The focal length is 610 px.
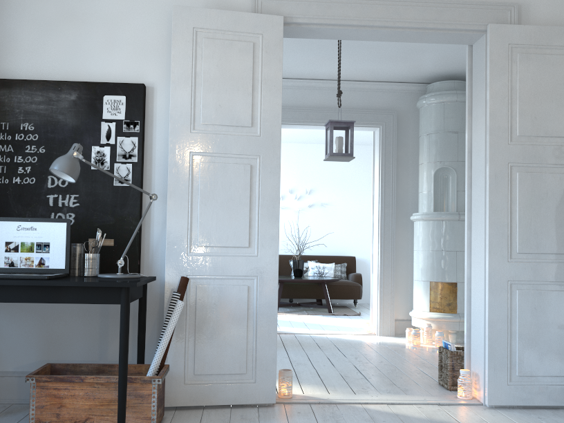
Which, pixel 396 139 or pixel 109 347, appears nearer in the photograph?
pixel 109 347

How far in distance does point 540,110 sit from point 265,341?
2191mm

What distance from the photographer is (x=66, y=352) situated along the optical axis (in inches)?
142

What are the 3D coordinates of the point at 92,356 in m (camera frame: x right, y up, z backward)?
(-1.12, -0.86, -3.62)

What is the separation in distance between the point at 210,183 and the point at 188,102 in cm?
49

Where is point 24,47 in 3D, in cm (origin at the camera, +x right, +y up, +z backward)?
(-156, 99, -371)

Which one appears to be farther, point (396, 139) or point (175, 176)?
point (396, 139)

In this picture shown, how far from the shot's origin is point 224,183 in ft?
11.8

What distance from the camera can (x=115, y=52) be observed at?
147 inches

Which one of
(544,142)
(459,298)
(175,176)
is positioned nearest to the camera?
(175,176)

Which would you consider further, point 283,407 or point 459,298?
point 459,298

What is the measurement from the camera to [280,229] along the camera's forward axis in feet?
35.3

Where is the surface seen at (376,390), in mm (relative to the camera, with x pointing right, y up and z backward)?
(633, -1200, -4106)

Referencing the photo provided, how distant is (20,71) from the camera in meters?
3.69

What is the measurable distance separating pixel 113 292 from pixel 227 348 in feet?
2.92

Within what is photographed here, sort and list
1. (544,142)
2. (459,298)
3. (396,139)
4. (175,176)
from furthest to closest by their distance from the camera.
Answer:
(396,139) → (459,298) → (544,142) → (175,176)

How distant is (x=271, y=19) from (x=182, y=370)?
7.03ft

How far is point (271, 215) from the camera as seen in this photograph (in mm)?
3657

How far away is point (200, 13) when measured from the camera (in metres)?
3.63

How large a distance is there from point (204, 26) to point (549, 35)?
83.4 inches

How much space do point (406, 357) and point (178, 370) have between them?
257cm

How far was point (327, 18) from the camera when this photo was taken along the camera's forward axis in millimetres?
3796

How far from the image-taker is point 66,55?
3.72 meters
